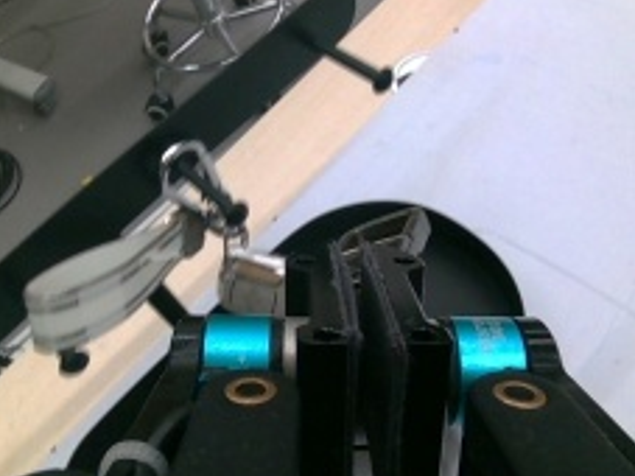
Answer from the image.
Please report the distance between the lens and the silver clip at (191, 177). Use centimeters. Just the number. 19.5
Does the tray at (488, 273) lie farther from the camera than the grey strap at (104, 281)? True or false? True.
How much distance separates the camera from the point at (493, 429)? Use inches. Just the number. 2.6
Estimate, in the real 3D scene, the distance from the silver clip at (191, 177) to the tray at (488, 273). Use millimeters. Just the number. 217
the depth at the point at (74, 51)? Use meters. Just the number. 1.542
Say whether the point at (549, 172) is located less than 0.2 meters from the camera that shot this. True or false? False.
